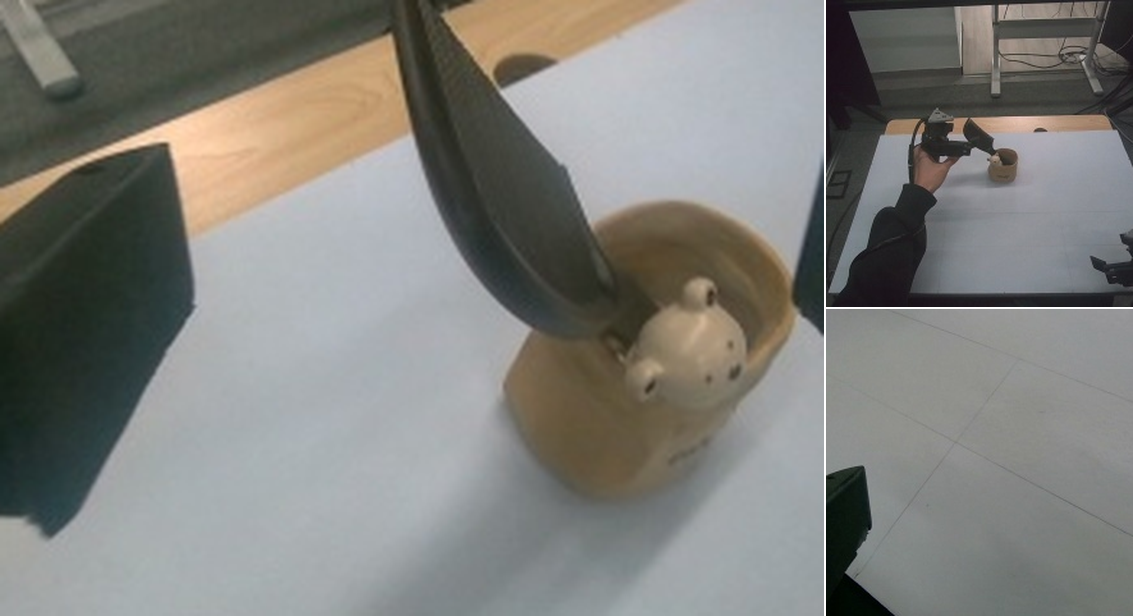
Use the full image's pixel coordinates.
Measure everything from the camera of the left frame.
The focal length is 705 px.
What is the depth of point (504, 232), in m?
0.100
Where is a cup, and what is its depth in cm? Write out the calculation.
Location: (589, 433)
Endpoints: (565, 484), (731, 221)
Span in pixels = √((731 - 565)² + (484 - 221)²) = 311 px
True span ≈ 10.6 cm
Distance from the camera = focal length · true span / span in pixels = 705 · 10.6 / 311 = 24.0 cm
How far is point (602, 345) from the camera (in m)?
0.200
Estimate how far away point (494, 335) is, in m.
0.292
